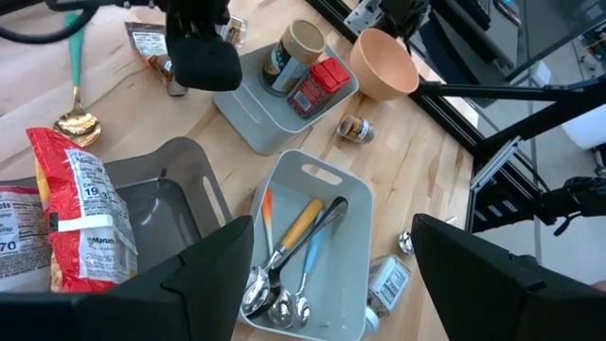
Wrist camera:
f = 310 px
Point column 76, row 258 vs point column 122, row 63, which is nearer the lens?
point column 76, row 258
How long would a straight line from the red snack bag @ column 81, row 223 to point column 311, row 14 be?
593 millimetres
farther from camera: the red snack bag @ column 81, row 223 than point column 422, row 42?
no
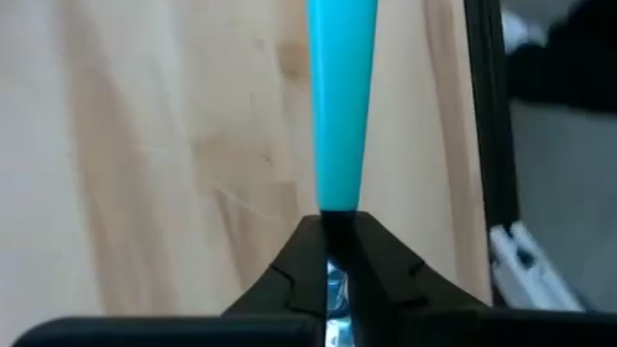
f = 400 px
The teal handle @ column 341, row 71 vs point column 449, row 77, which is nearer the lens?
the teal handle @ column 341, row 71
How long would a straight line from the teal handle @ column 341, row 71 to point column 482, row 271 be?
167 millimetres
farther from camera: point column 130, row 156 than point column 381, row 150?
no
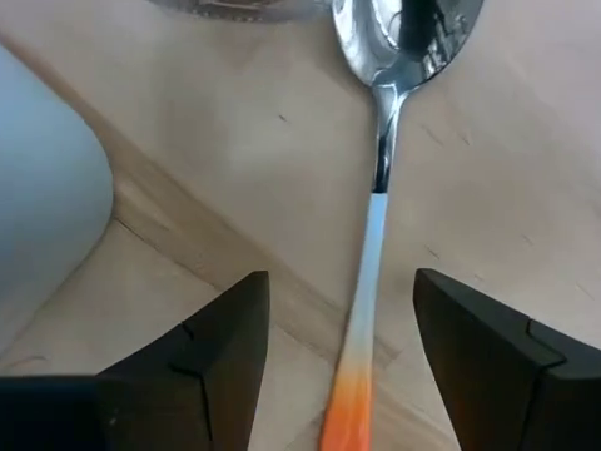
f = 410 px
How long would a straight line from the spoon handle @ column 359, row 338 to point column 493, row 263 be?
41 millimetres
